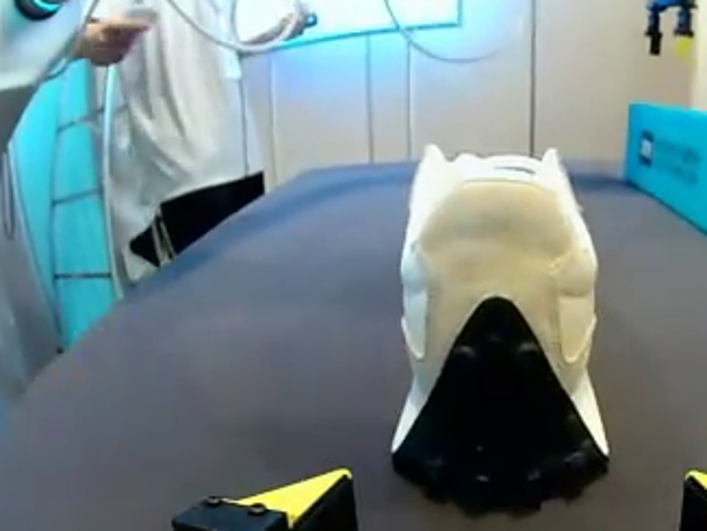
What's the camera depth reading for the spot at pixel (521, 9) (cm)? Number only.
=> 164.6
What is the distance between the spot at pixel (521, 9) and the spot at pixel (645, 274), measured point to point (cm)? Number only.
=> 177.0
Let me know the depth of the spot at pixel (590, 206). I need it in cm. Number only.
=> 52.4
